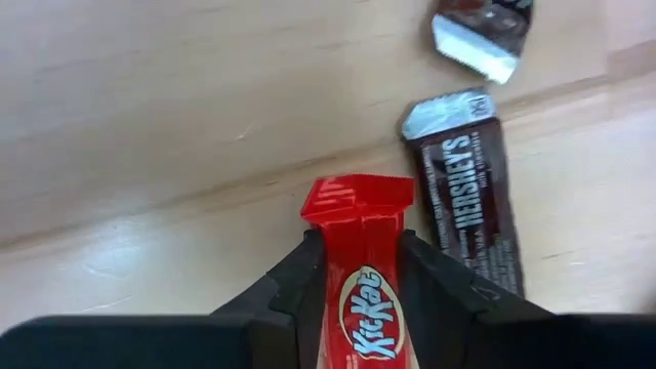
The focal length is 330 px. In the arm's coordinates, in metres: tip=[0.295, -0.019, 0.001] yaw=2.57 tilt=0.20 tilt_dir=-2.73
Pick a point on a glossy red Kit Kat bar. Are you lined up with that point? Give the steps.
Glossy red Kit Kat bar: pixel (361, 268)
Going straight down, the gripper lands at: (361, 245)
Error right in the picture ≈ -0.003 m
Error up in the picture ≈ -0.002 m
Picture right, in the arm's axes = (cos(yaw), sin(yaw)) = (cos(2.57), sin(2.57)) = (-0.841, 0.541)
Picture up, in the arm's axes = (-sin(yaw), cos(yaw)) = (-0.541, -0.841)
Move = error right × picture right + error up × picture up = -0.003 × (-0.841, 0.541) + (-0.002) × (-0.541, -0.841) = (0.004, 0.000) m
New position = tip + move = (0.295, -0.019) + (0.004, 0.000) = (0.299, -0.019) m
Length of the move = √(0.004² + 0.000²) = 0.004 m
Lined up (within 0.02 m)? 0.004 < 0.02, so yes
